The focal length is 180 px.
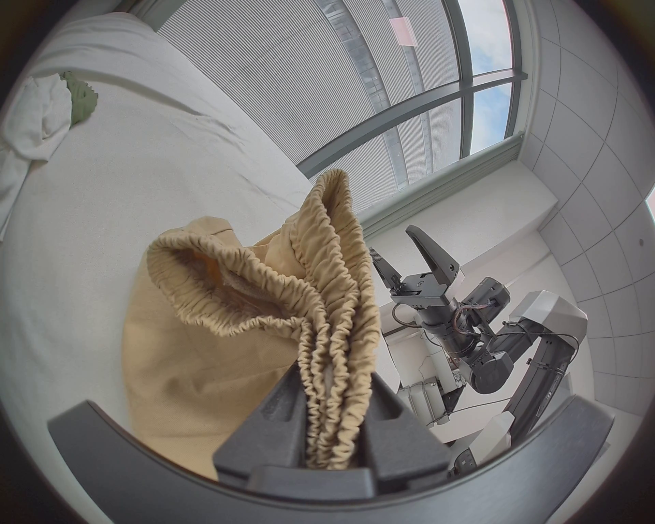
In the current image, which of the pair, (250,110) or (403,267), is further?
(403,267)

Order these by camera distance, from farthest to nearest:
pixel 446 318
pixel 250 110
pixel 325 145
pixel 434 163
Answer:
pixel 434 163
pixel 325 145
pixel 250 110
pixel 446 318

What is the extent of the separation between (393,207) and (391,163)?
0.438m

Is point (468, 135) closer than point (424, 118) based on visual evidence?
No

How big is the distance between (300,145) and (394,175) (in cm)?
88.8

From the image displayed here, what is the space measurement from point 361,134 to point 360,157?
7.52 inches

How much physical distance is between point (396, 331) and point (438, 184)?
1860mm

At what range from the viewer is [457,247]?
1576 mm

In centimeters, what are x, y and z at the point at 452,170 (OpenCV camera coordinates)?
(123.9, -91.1, 140.4)

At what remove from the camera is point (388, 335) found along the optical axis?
2222mm

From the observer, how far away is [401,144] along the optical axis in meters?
1.214

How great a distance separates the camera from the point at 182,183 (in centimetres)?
23.8

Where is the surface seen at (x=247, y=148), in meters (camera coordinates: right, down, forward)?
(-0.290, -0.414, 0.542)

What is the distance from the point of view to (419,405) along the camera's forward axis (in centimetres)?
157.0

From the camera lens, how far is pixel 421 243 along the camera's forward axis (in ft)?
0.549

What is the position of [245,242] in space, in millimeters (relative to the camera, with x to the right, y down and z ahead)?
(-164, -39, 334)

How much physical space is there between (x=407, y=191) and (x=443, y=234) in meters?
0.605

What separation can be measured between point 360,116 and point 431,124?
623 millimetres

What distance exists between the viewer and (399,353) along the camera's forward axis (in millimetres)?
2156

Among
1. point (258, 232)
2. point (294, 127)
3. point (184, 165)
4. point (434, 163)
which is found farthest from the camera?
point (434, 163)

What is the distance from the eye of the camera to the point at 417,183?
152.4 centimetres

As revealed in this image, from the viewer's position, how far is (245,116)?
2.225 ft

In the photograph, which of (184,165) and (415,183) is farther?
(415,183)
